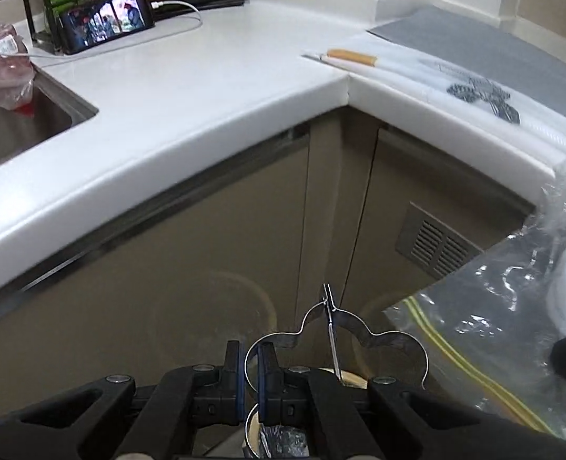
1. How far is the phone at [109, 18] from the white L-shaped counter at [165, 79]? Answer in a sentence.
Taking depth into account, the phone at [109, 18] and the white L-shaped counter at [165, 79] are 26.9 centimeters apart.
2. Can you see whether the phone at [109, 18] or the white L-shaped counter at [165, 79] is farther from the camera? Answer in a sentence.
From the camera's viewpoint, the farther of the phone at [109, 18] and the white L-shaped counter at [165, 79] is the phone.
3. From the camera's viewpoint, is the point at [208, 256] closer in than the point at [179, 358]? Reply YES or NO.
YES
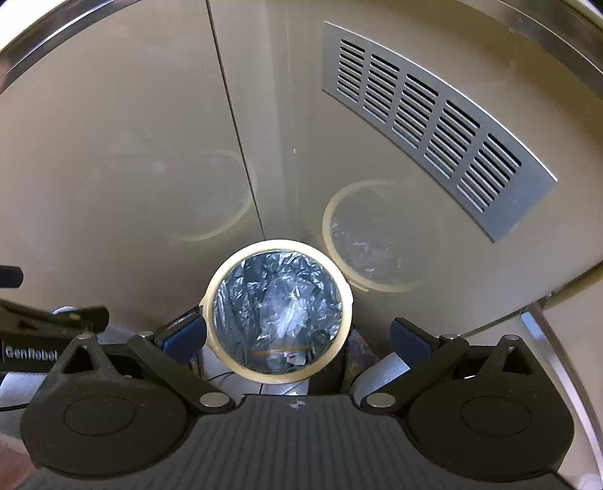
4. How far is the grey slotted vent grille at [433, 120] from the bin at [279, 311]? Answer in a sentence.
Taking depth into account, the grey slotted vent grille at [433, 120] and the bin at [279, 311] are 54.4 centimeters apart.
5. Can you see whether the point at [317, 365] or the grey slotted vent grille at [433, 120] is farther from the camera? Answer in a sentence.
From the camera's viewpoint, the farther of the point at [317, 365] and the grey slotted vent grille at [433, 120] is the point at [317, 365].
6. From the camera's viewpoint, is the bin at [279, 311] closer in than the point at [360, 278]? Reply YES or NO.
NO
